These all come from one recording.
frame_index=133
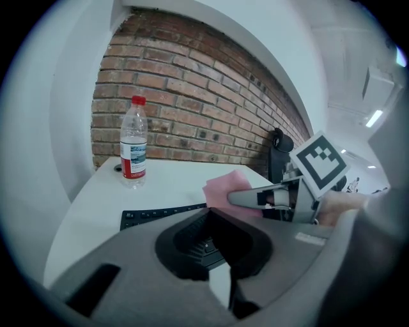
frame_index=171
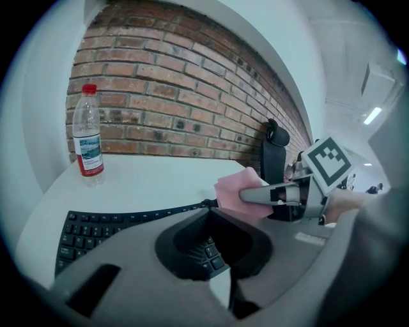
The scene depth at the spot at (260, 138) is 67.0 cm.
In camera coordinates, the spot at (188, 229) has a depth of 6.9 cm.
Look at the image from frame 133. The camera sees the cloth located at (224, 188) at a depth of 19.1 cm.
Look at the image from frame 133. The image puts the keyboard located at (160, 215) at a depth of 15.2 cm.
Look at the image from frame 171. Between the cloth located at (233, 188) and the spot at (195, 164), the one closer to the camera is the cloth located at (233, 188).
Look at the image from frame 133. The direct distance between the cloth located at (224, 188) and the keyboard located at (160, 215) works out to 13.3 cm.
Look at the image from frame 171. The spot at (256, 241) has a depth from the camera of 4.3 cm.
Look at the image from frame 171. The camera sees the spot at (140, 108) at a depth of 28.9 cm.
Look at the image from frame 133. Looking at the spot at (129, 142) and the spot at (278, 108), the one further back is the spot at (278, 108).
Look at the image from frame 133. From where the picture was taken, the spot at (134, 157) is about 19.0 cm away.
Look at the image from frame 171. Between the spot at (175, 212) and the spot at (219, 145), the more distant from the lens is the spot at (219, 145).
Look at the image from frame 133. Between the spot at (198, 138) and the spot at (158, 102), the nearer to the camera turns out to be the spot at (158, 102).
